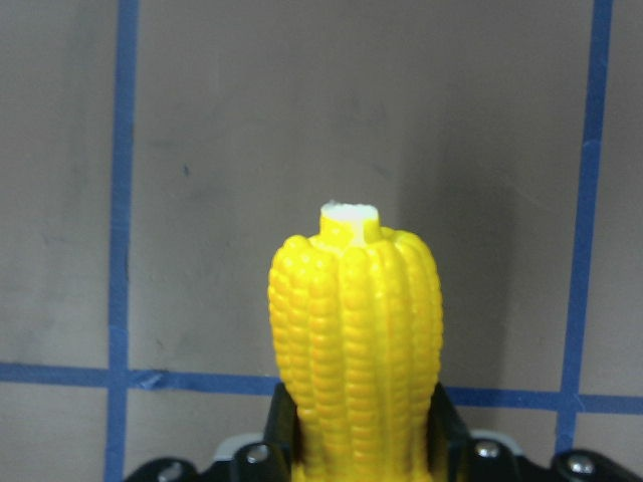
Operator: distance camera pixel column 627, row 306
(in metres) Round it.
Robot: Relative to the camera, pixel column 627, row 306 sits at a depth of 0.24 m.
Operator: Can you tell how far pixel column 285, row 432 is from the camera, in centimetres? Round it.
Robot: Pixel column 285, row 432 lies at roughly 12 cm from the camera.
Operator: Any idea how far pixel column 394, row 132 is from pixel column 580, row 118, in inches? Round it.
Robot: The estimated distance from pixel column 580, row 118 to pixel column 394, row 132 is 4 in.
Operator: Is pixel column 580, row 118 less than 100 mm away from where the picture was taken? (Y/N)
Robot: N
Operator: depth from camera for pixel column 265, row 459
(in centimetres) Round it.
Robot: Pixel column 265, row 459 sits 11 cm from the camera.
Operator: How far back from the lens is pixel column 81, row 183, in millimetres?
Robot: The z-distance from the camera to pixel column 81, row 183 is 232 mm.
